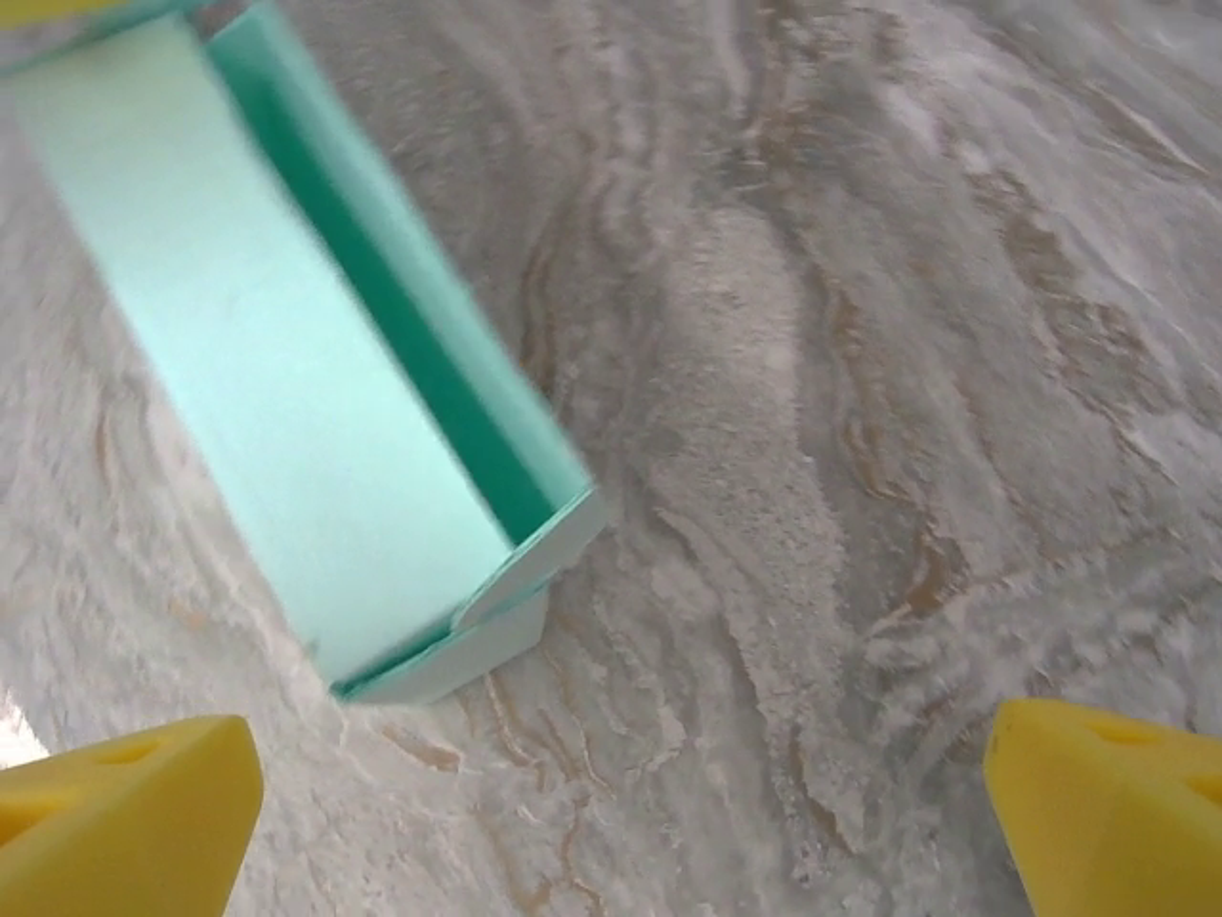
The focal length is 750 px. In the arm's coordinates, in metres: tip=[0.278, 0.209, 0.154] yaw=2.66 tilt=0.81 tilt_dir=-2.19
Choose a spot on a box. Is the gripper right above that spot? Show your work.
Box: at (287, 383)
Spot straight below the gripper: (557, 740)
Error right in the image: about -0.057 m
Error up in the image: about 0.064 m
Image right, in the arm's axes = (cos(yaw), sin(yaw)) = (cos(2.66), sin(2.66)) = (-0.886, 0.463)
Image up, in the arm's axes = (-sin(yaw), cos(yaw)) = (-0.463, -0.886)
Move = error right * image right + error up * image up = -0.057 * (-0.886, 0.463) + 0.064 * (-0.463, -0.886) = (0.021, -0.083) m
Target = tip + move = (0.278, 0.209) + (0.021, -0.083) = (0.299, 0.126) m
Distance to move = sqrt(0.021^2 + (-0.083)^2) = 0.086 m
Lined up (within 0.02 m)? 0.086 >= 0.02, so no
